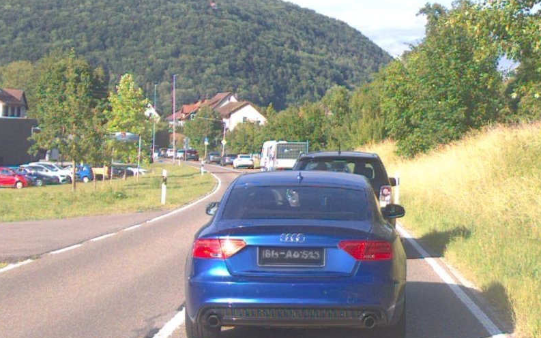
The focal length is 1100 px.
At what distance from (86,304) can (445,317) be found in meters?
3.65

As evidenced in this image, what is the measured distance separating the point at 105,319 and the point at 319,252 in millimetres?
2984

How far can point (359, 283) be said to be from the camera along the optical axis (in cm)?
822

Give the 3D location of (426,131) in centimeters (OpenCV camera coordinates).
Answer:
(912, -207, 6392)

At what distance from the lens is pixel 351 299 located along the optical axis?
27.0 ft

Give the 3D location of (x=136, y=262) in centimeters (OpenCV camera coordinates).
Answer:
(-193, 129, 1631)

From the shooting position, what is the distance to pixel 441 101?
56337mm

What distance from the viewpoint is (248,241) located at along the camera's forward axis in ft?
27.5

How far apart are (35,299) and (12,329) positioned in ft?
7.01

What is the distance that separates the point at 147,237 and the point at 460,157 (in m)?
22.6

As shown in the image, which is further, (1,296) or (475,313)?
(1,296)

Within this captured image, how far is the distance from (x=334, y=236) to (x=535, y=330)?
2.44 m

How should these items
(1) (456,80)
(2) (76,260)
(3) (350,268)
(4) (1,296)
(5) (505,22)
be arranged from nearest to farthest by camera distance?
1. (3) (350,268)
2. (4) (1,296)
3. (2) (76,260)
4. (5) (505,22)
5. (1) (456,80)

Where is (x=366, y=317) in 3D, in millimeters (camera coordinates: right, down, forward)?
(724, 1067, 8291)

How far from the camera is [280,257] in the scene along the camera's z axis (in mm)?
8393

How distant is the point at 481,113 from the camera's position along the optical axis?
63.4 metres

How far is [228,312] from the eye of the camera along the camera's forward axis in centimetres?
841

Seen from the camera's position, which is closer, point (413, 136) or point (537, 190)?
point (537, 190)

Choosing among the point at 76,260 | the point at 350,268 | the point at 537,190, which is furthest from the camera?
the point at 537,190

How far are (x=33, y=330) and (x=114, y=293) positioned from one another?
2.72 meters

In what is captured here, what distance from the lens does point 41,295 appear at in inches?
484

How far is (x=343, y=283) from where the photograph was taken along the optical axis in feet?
27.0

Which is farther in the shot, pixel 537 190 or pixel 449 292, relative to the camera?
pixel 537 190
